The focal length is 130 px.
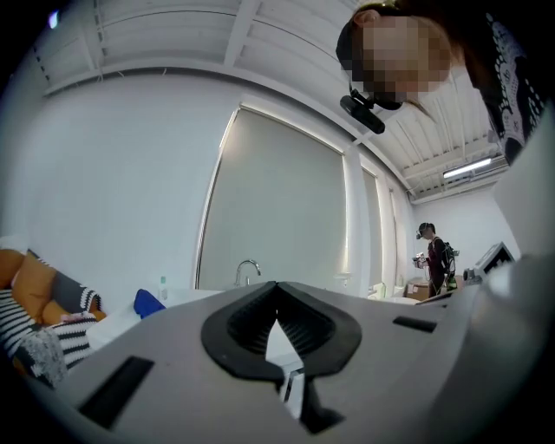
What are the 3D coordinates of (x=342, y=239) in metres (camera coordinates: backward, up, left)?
(-1.454, -0.241, -0.814)

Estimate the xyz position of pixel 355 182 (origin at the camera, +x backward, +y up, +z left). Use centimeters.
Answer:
(-158.1, 50.5, -108.8)

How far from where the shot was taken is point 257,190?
3.587 feet

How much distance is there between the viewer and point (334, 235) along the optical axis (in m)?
1.396

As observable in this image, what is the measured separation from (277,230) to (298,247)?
0.264 metres

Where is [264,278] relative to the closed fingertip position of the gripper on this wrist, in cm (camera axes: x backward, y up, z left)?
(-86.8, -41.3, 9.3)

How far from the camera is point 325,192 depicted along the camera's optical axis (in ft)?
4.770

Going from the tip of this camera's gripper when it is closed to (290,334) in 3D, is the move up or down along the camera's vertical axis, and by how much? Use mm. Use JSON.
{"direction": "down", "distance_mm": 33}

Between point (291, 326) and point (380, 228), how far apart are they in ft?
8.553

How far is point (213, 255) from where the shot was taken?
2.827ft

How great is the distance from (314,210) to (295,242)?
41.2 cm

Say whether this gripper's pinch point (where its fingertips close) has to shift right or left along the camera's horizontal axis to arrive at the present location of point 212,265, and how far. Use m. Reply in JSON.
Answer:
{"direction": "left", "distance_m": 0.443}

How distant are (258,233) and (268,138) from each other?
1.001 m

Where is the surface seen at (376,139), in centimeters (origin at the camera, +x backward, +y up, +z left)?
(-170.1, 138.6, -175.1)

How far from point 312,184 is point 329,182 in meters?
0.313

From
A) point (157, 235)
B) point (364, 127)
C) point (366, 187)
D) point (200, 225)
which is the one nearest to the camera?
point (157, 235)

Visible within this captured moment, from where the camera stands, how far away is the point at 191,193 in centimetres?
71.6

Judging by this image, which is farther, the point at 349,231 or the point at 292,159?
the point at 349,231

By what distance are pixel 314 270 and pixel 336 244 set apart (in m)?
0.430

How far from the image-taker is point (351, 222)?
59.61 inches

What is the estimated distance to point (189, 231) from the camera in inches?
26.69

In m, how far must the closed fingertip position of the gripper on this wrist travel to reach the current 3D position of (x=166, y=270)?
0.806

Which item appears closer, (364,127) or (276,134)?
(276,134)

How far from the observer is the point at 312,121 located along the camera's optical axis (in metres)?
1.366

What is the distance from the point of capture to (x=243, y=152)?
3.637ft

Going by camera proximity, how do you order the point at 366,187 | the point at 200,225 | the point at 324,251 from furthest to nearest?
the point at 366,187, the point at 324,251, the point at 200,225
